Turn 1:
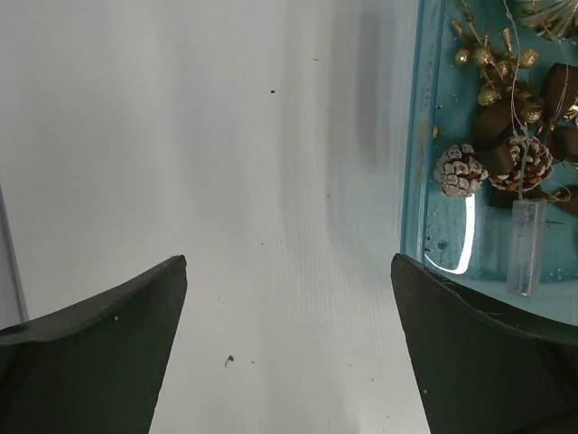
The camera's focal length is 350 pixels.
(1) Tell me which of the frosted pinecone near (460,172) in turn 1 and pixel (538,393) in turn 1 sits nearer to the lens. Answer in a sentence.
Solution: Out of the frosted pinecone near (460,172) in turn 1 and pixel (538,393) in turn 1, closest to the camera is pixel (538,393) in turn 1.
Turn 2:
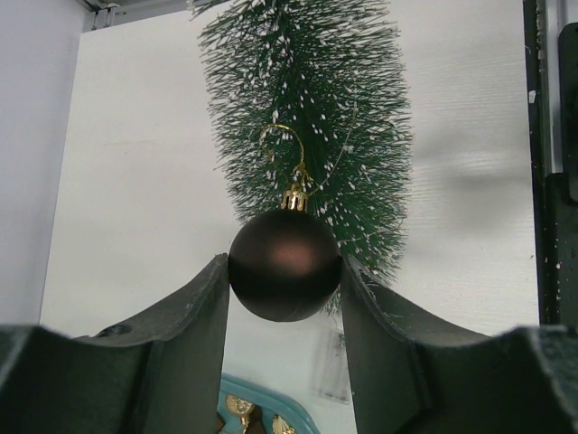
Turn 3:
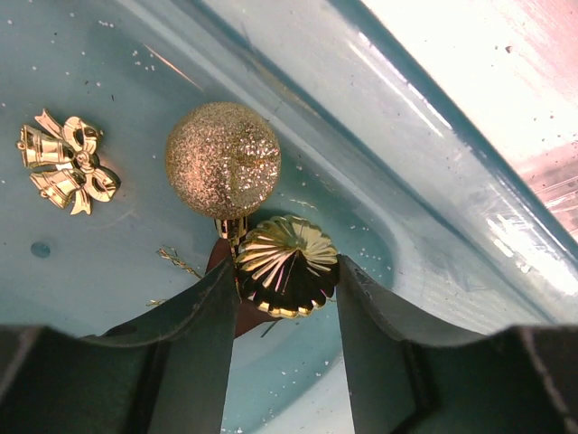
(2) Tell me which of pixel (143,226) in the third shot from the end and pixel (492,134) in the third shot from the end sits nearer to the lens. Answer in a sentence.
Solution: Of the two, pixel (143,226) in the third shot from the end and pixel (492,134) in the third shot from the end, the one nearest the camera is pixel (492,134) in the third shot from the end.
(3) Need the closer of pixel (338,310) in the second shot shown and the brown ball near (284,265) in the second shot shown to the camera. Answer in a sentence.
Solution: Of the two, pixel (338,310) in the second shot shown and the brown ball near (284,265) in the second shot shown, the one nearest the camera is the brown ball near (284,265) in the second shot shown.
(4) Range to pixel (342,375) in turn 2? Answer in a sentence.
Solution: The estimated depth of pixel (342,375) in turn 2 from the camera is 410 mm.
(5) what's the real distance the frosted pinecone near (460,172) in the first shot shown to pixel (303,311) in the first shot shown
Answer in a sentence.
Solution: Pixel (303,311) in the first shot shown lies at a distance from the frosted pinecone near (460,172) in the first shot shown of about 173 mm.
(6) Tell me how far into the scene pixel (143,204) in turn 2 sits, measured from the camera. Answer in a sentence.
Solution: The z-distance from the camera to pixel (143,204) in turn 2 is 539 mm.
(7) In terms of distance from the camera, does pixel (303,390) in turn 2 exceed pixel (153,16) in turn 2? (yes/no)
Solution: no
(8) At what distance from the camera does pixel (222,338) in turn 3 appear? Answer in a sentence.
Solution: Seen from the camera, pixel (222,338) in turn 3 lies at a depth of 107 mm.
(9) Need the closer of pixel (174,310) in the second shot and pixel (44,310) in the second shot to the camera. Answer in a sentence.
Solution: Of pixel (44,310) in the second shot and pixel (174,310) in the second shot, the one nearer the lens is pixel (174,310) in the second shot.
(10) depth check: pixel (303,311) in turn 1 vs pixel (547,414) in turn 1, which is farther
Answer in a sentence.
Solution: Of the two, pixel (303,311) in turn 1 and pixel (547,414) in turn 1, the farther is pixel (303,311) in turn 1.
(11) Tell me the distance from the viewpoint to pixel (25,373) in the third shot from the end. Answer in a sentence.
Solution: From the lens, pixel (25,373) in the third shot from the end is about 60 mm away.
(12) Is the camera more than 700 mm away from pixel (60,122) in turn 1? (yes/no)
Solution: no
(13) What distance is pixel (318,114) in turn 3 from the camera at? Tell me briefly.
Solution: Pixel (318,114) in turn 3 is at a depth of 133 mm.
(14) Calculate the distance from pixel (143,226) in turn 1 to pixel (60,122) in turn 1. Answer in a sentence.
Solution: Between pixel (143,226) in turn 1 and pixel (60,122) in turn 1, the distance is 110 mm.
